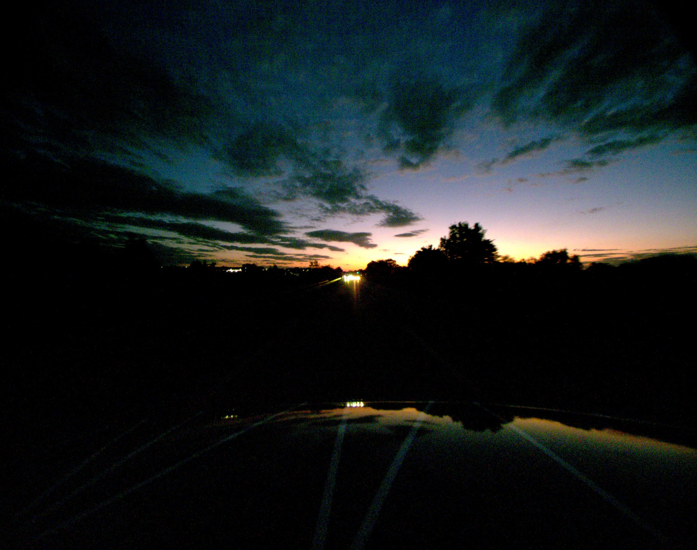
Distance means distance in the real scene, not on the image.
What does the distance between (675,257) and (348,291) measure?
1357 inches

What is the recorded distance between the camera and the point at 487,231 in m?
41.4

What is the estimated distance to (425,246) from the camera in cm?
6835

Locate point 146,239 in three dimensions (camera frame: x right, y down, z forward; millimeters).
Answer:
(-38263, -7221, 46129)

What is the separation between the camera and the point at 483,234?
132 ft

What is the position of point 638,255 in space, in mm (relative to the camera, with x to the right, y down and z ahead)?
(42615, -3256, 36137)

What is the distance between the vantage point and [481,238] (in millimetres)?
40511

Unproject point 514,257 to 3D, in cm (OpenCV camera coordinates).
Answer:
(2221, -273, 3298)

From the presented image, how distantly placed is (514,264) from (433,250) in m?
29.9

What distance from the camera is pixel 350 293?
73.0 feet

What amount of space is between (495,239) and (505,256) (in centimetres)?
1100

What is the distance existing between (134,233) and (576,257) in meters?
115

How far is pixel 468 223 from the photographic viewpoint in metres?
44.7

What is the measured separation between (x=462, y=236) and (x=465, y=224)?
8.22ft

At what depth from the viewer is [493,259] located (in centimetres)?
3868

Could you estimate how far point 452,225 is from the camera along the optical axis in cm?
4524

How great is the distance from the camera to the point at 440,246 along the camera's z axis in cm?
5194
